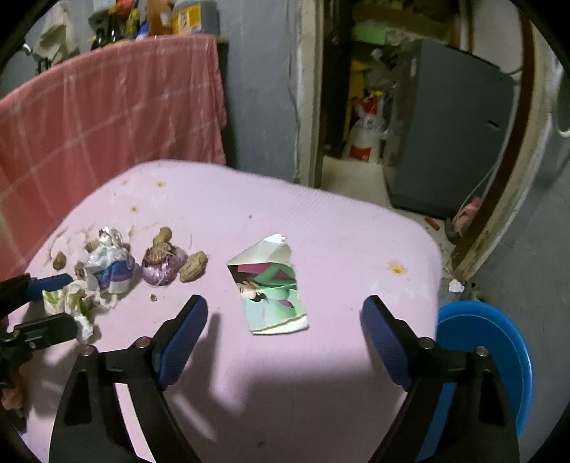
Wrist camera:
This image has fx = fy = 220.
what depth is the flattened printed carton @ x=270, y=295 at Approximately 134 mm
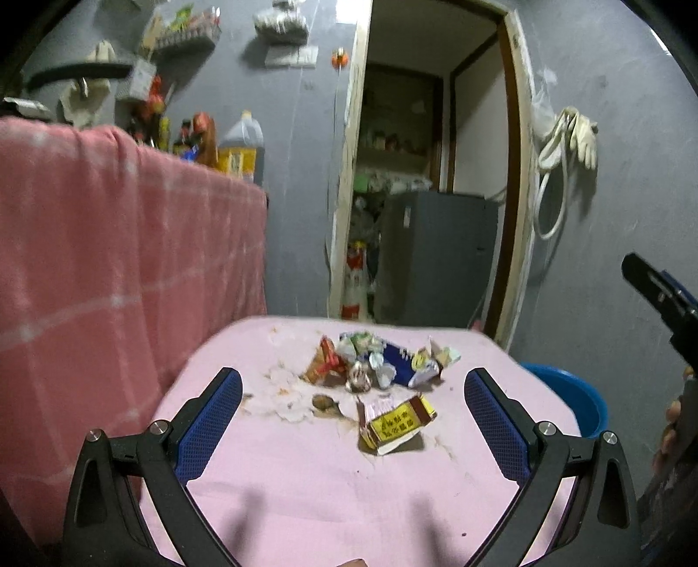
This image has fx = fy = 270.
what depth is the pink-covered table @ x=314, y=488 at Approximately 149 mm
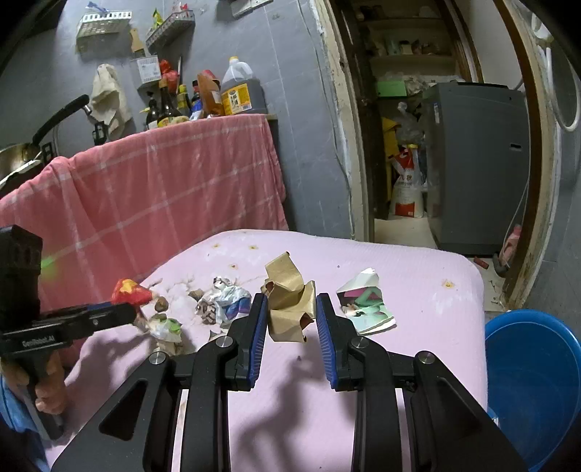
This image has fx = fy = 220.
what depth is the crumpled brown paper @ x=289, y=301 at Approximately 127 mm
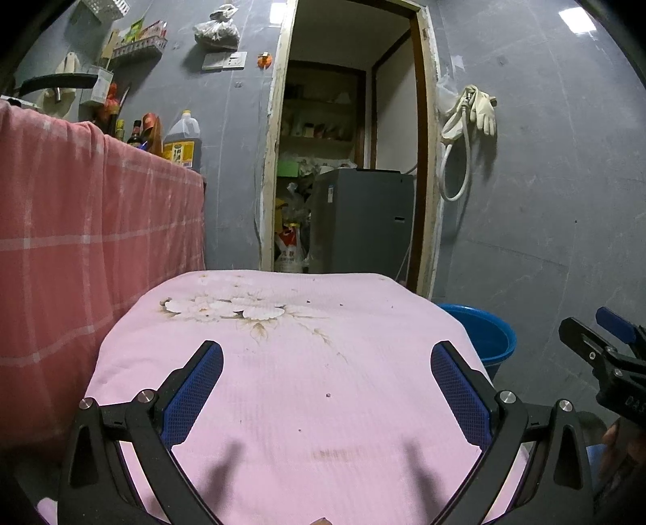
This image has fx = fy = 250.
what depth is the grey appliance @ x=363, y=218 at Approximately 1316 mm
